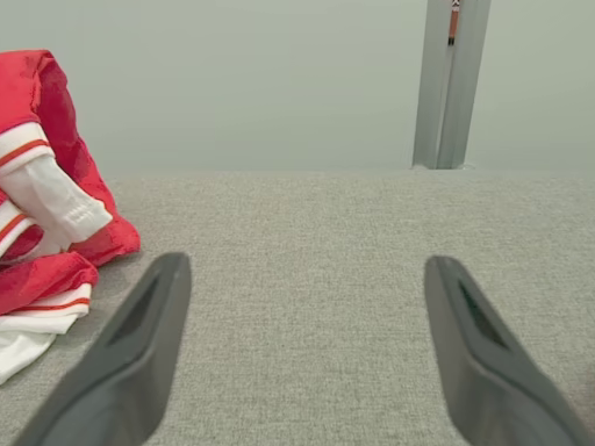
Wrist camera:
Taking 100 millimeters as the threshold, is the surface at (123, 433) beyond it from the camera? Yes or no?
No.

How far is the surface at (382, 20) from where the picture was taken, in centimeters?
Roughly 73.1 centimeters.

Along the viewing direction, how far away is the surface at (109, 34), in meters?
Roughly 0.729 meters.

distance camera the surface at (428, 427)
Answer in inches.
Roughly 9.6 inches.

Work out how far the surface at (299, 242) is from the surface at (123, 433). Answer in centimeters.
Roughly 29.8 centimeters.

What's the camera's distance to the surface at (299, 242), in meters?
Roughly 0.373 meters.

